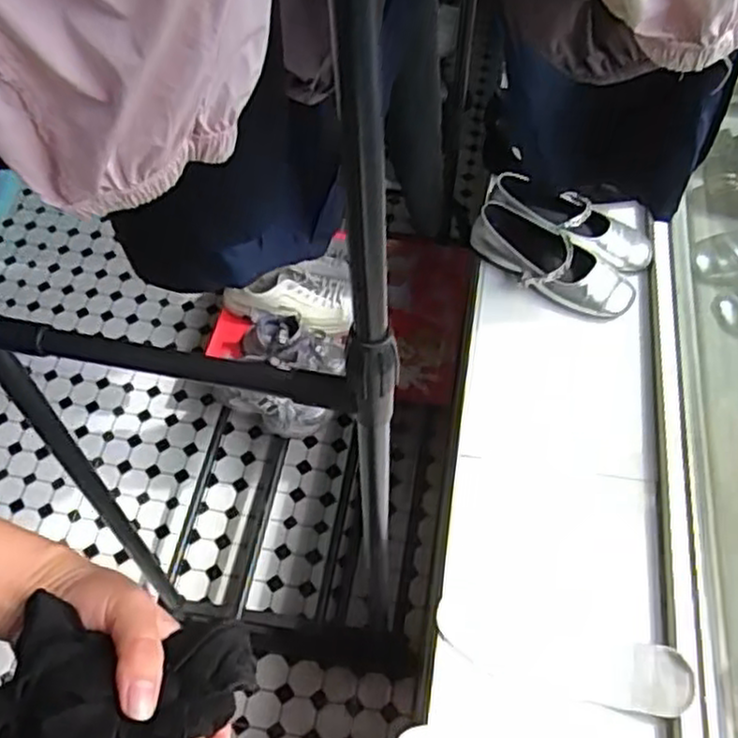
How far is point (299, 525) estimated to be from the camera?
3.862 ft

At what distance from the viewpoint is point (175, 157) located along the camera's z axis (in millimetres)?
356

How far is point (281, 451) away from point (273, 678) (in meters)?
0.365

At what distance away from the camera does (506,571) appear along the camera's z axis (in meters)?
0.779

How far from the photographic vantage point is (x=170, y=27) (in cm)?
30.1

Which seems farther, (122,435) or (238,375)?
(122,435)

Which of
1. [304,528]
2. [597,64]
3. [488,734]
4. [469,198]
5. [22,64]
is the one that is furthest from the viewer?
[469,198]

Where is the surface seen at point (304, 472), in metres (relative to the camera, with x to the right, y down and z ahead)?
(-0.109, 0.176, 1.238)

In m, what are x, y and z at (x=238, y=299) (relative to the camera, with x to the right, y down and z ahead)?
(-0.222, -0.118, 1.237)

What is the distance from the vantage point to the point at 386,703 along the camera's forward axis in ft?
3.431

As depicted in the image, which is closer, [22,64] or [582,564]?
[22,64]

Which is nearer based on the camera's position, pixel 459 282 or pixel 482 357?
pixel 482 357

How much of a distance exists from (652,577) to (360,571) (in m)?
0.489

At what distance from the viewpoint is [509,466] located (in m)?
0.858

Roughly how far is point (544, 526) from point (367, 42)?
630 millimetres

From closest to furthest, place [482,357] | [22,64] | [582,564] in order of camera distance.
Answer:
1. [22,64]
2. [582,564]
3. [482,357]

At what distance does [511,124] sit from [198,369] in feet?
2.473

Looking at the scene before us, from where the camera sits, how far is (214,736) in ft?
1.083

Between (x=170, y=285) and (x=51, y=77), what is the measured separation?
81.6cm

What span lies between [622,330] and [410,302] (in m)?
0.456

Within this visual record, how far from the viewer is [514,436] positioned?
2.903ft

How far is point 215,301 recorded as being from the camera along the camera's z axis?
4.641 feet

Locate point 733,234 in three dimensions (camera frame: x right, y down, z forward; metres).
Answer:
(0.503, -0.185, 1.004)
